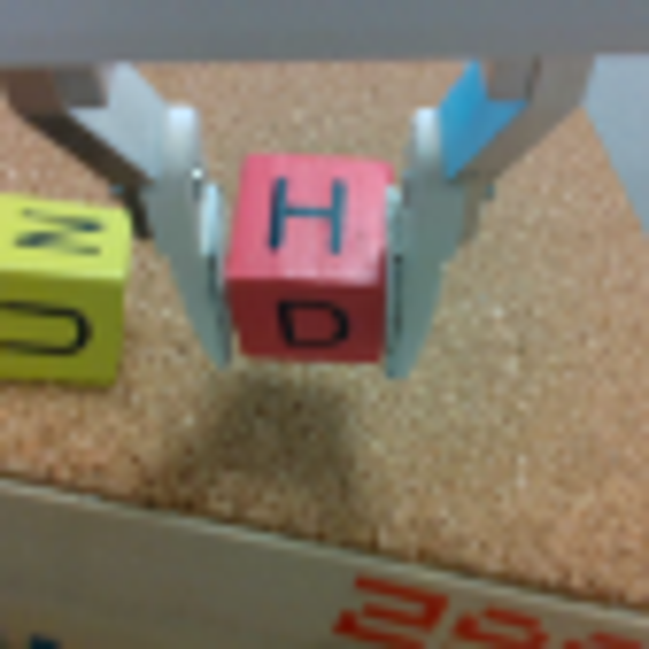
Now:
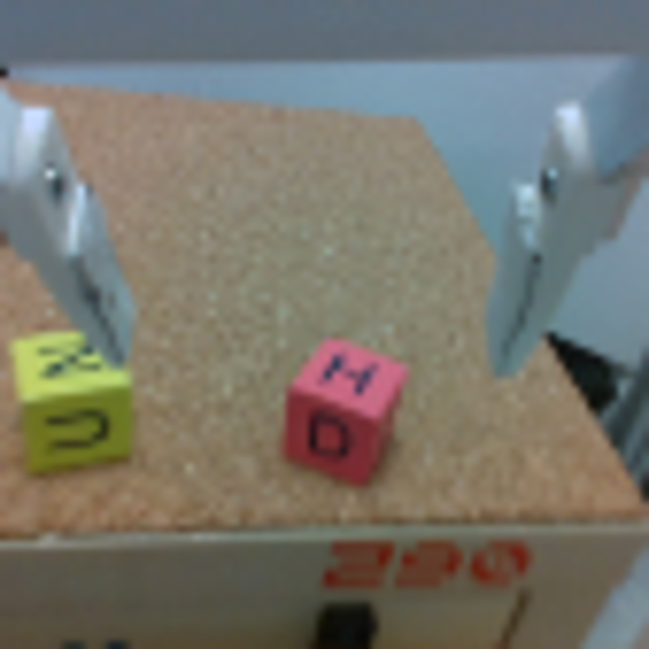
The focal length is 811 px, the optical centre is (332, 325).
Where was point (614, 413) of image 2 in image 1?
out of view
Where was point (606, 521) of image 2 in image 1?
out of view
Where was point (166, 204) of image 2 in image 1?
[258, 121]
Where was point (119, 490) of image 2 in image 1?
[82, 428]
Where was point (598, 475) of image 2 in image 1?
out of view
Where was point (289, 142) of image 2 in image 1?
[423, 90]
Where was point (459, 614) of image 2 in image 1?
out of view
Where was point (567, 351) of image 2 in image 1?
out of view
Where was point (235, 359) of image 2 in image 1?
hidden
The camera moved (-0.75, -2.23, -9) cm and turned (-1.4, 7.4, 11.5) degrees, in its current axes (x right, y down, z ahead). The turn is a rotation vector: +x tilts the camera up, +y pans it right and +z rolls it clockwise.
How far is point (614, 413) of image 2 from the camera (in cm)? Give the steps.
Same point in image 1: out of view, so can't triangulate
Estimated depth ≈ 91.3 cm
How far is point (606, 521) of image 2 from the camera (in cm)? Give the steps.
Same point in image 1: out of view, so can't triangulate
Estimated depth ≈ 31.0 cm
